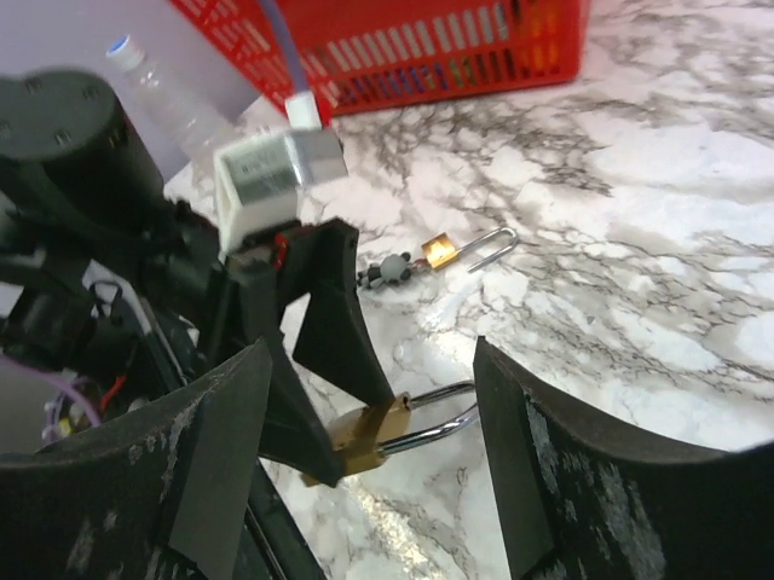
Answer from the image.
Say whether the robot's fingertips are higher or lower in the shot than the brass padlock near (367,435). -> Higher.
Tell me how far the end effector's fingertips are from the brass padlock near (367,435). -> 12.1 centimeters.
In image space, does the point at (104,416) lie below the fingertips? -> Yes.
